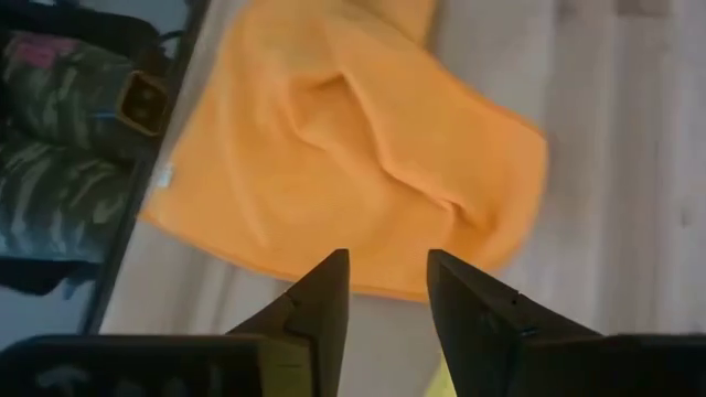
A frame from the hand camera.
Q1. Which of point [449, 204] and point [350, 106] is at the front, depth-wise?
A1. point [449, 204]

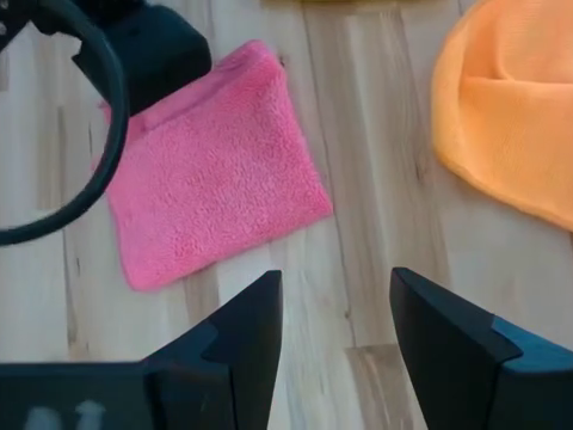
Q2. Which of point [281, 55] and point [421, 301] is at the front, depth-wise?
A2. point [421, 301]

